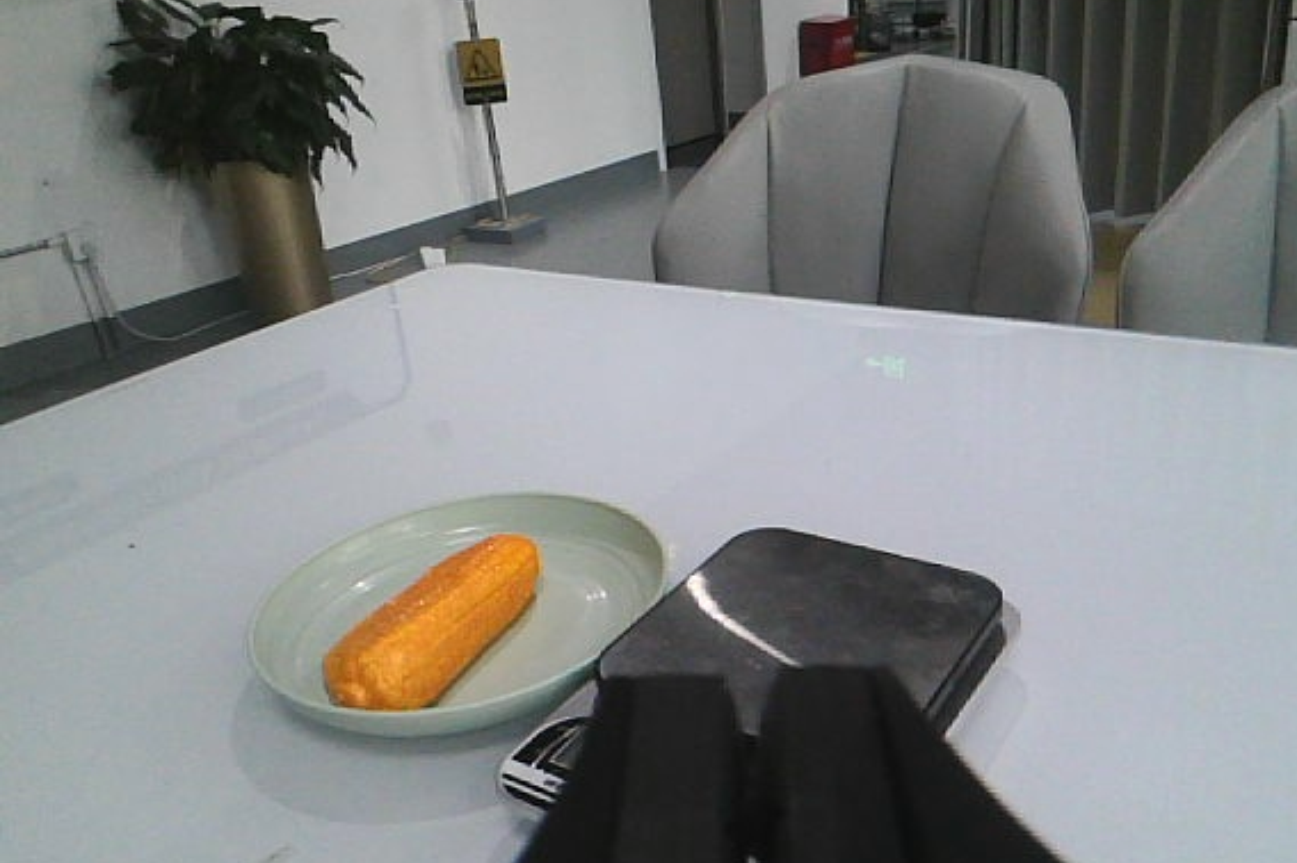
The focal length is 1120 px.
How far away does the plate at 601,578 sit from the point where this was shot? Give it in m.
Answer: 0.577 m
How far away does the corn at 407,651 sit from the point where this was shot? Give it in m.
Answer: 0.478 m
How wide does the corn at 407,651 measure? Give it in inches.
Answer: 1.7 in
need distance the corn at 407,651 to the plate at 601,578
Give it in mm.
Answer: 124 mm
